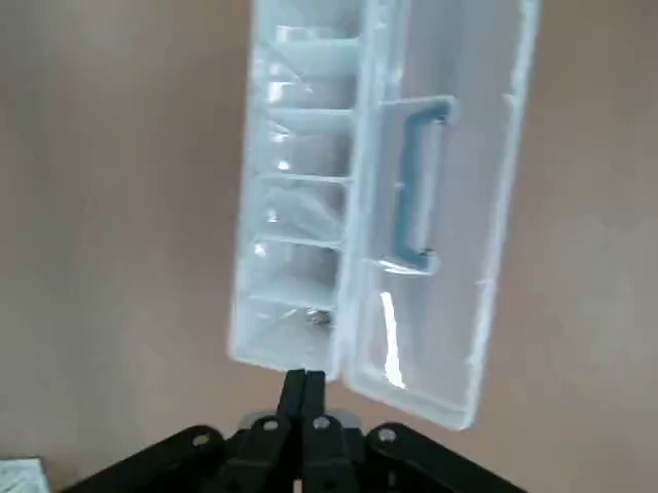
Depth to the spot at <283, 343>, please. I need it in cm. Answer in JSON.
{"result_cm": 36.8}
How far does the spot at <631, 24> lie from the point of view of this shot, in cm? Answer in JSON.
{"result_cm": 33.9}
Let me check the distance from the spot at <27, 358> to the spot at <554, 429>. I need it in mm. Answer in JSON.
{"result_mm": 709}
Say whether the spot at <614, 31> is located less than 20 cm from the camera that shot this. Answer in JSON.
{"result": false}
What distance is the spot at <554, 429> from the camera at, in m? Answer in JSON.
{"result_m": 0.393}
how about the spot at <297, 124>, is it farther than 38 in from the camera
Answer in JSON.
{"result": false}
